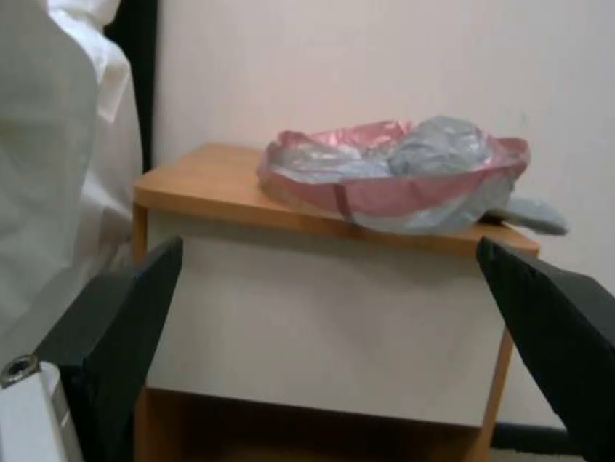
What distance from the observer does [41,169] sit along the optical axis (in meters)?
0.181

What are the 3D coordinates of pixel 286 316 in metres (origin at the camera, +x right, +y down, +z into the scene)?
(-0.021, 0.063, 0.348)

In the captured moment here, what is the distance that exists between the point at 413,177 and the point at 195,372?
0.844 feet

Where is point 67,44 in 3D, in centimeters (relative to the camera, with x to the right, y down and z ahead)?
(-10.5, -6.2, 15.3)

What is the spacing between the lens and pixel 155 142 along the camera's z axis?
2.100 feet

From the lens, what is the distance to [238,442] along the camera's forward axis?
609 mm

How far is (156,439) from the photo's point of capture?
40.6 centimetres

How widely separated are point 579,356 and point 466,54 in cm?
64.6

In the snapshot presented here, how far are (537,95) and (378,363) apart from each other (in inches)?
21.05

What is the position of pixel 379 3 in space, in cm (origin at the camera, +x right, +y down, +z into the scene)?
(12.3, -29.1, 61.2)

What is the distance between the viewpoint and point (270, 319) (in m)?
0.348

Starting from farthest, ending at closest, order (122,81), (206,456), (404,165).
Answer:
(206,456)
(122,81)
(404,165)

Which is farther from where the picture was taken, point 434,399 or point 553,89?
point 553,89

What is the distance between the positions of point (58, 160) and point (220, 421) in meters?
0.538

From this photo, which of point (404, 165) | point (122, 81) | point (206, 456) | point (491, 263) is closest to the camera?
point (491, 263)

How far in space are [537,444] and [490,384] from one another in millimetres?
622

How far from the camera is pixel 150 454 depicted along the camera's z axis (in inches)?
15.31

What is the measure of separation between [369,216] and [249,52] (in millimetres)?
431

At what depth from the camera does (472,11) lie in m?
0.622

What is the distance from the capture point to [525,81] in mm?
650

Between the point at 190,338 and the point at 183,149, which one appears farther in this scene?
the point at 183,149

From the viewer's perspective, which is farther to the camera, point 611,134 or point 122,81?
point 611,134

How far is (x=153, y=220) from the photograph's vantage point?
0.320 m
